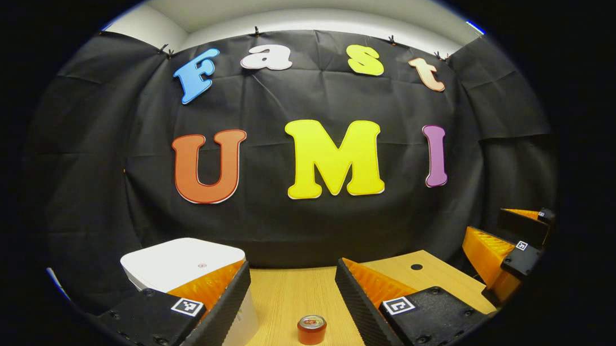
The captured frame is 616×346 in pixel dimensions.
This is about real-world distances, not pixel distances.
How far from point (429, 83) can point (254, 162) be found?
0.982 meters

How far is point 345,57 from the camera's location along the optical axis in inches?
26.40

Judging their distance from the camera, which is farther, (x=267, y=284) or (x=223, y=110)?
(x=223, y=110)

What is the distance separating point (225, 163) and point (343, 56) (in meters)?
0.741

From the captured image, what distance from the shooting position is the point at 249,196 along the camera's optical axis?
0.556 metres

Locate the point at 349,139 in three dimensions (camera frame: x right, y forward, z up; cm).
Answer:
(14.2, 60.0, 13.0)

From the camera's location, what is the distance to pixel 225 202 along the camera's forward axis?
0.546 m

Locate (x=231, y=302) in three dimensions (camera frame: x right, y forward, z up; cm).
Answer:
(-4.6, 7.6, -8.9)

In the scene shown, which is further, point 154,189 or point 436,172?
point 436,172

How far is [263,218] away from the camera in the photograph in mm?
553

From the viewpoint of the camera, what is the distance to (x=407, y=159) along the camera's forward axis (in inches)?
24.22

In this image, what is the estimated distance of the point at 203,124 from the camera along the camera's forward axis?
579 millimetres

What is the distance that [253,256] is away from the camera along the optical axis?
1.844ft

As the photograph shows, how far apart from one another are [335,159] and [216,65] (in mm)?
731

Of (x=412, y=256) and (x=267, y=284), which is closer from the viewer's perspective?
(x=267, y=284)

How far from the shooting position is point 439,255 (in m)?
0.594

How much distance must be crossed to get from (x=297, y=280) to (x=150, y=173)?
2.410ft

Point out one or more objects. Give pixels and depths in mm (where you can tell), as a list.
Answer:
- wooden desk (286, 297): 444 mm
- small orange pop can (311, 329)
- white garbage bin (184, 261)
